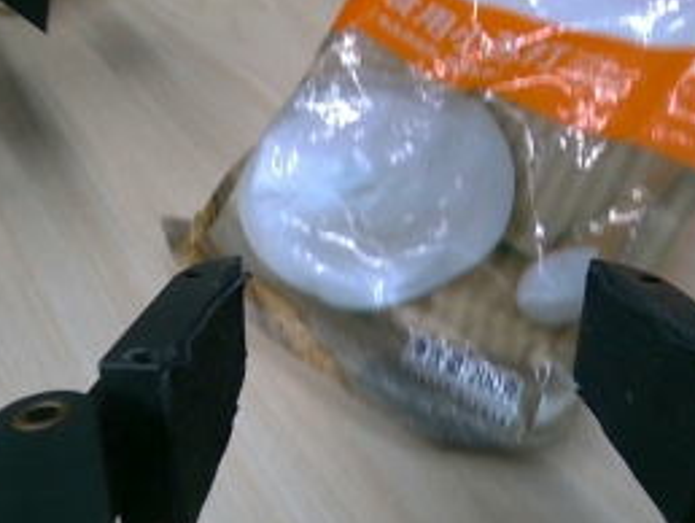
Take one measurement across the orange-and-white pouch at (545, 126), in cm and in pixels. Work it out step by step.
True span ≈ 13.8 cm
Edges: (346, 4), (688, 214)
Span in the image = √((688 - 346)² + (214 - 4)²) = 401 px
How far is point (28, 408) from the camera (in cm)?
6.6
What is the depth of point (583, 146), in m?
0.172
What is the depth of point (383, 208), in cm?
17.7
